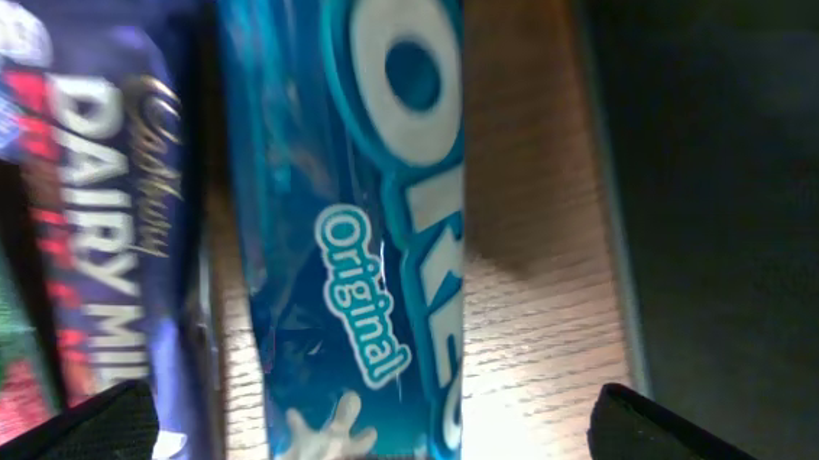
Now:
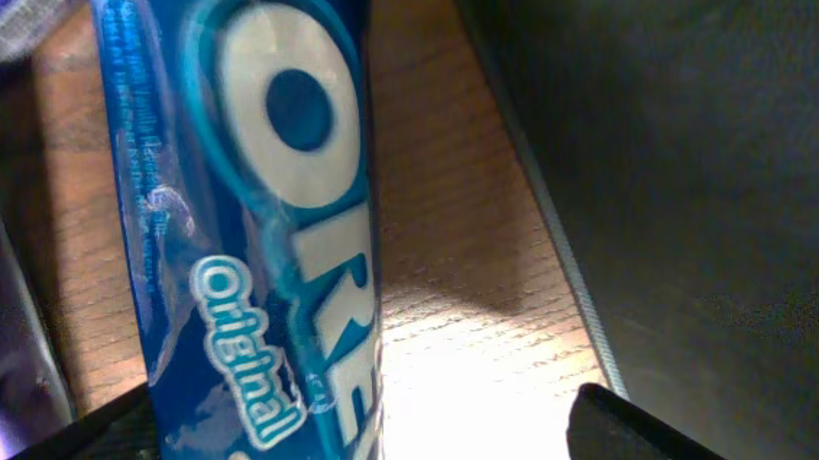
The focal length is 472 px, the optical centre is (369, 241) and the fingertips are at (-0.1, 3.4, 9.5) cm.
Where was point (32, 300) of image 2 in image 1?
[205, 248]
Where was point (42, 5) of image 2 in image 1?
out of view
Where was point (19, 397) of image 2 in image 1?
[194, 333]
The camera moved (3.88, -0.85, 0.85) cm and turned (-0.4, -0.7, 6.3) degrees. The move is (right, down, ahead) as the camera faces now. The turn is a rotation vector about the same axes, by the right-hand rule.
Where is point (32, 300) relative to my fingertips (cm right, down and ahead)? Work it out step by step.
In image 1: (205, 248)
Lens distortion: small
Without the rotation = (205, 248) rotated by (0.4, 0.7, -6.3) degrees = (213, 262)
Parallax in x = 213 - 32 = 181 px
Pixels from centre = 213 - 369 = -156 px
Depth = (focal length * move right - pixels from centre * move ahead) / parallax = (472 * 3.88 - (-156) * 0.85) / 181 = (1831.36 - (-132.6)) / 181 = 1963.96 / 181 = 10.9 cm
Right of the camera = (x - centre x) * depth / focal length = (32 - 369) * 10.9 / 472 = -7.8 cm
Down from the camera = (y - centre y) * depth / focal length = (300 - 241) * 10.9 / 472 = 1.4 cm
From the fingertips = (right, down, depth) - fingertips = (-7.8, 1.4, 10.9) - (-0.1, 3.4, 9.5) = (-7.7, -2.0, 1.4) cm
Would closing now pinch that exact spot? no
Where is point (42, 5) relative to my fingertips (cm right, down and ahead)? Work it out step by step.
In image 1: out of view, so can't triangulate
Depth ~ 9.5 cm
Right of the camera = (x - centre x) * depth / focal length = (42 - 369) * 9.5 / 472 = -6.6 cm
Down from the camera = (y - centre y) * depth / focal length = (5 - 241) * 9.5 / 472 = -4.8 cm
From the fingertips = (right, down, depth) - fingertips = (-6.6, -4.8, 9.5) - (-0.1, 3.4, 9.5) = (-6.5, -8.2, 0.0) cm
Would closing now pinch that exact spot? no
